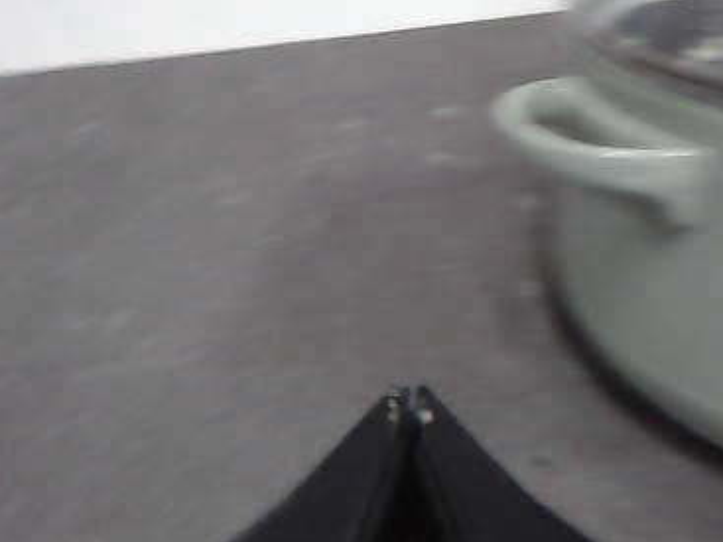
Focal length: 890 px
Input: What's the distance to the surface at <337, 125> from the camera position?
(1) 40.4 cm (2) 26.9 cm (3) 60.9 cm
Output: (3)
Input: For the surface at <637, 509> and the surface at <77, 44>, which is farther from the camera?
(1) the surface at <77, 44> (2) the surface at <637, 509>
Output: (1)
Input: what's the real distance the surface at <458, 284> to the surface at <54, 531>
(1) 11.6 cm (2) 20.1 cm
Output: (2)
Input: In terms of distance to the camera, which is greater: the surface at <458, 284> or the surface at <668, 454>?
(1) the surface at <668, 454> (2) the surface at <458, 284>
Output: (2)
Input: Depth estimate for the surface at <54, 531>, please.
(1) 31.9 cm (2) 82.5 cm (3) 51.3 cm
Output: (1)
Input: How far back from the lens is the surface at <67, 397>?
(1) 72.5 cm (2) 38.2 cm
Output: (2)
